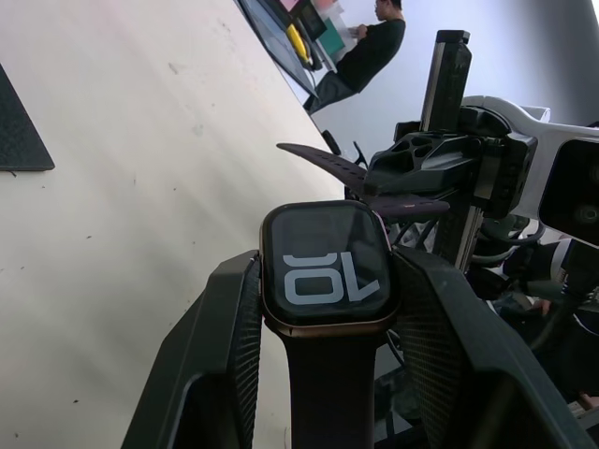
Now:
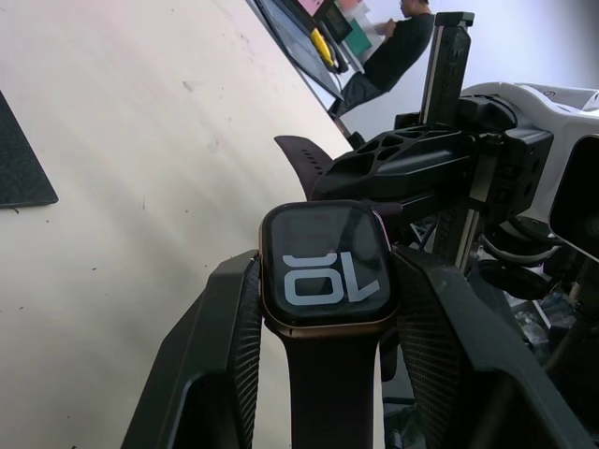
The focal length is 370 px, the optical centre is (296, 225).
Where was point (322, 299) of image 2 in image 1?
moved
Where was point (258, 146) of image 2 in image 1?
[240, 133]
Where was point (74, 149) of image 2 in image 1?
[67, 119]
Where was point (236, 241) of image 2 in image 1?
[221, 223]
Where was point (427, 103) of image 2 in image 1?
moved
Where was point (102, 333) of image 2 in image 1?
[99, 299]
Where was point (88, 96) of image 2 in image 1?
[78, 69]
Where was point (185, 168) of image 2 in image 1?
[173, 148]
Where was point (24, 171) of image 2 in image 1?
[21, 136]
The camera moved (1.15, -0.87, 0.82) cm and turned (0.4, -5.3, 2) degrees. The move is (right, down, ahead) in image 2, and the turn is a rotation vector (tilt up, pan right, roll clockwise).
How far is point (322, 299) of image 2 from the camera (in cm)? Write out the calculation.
In image 1: it moved, so can't triangulate
Depth ≈ 8.7 cm
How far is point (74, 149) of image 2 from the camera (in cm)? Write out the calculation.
In image 1: (67, 119)
Lens distortion: small
Corrected for the turn = (67, 119) rotated by (-0.4, 5.3, -2) degrees = (109, 134)
Shift in x = 109 - 74 = 35 px
Pixels from centre = 109 - 296 = -187 px
Depth = (focal length · move right - pixels from centre · move ahead) / shift = (370 · 1.15 - (-187) · 0.82) / 35 = (425.5 - (-153.34)) / 35 = 578.84 / 35 = 16.5 cm
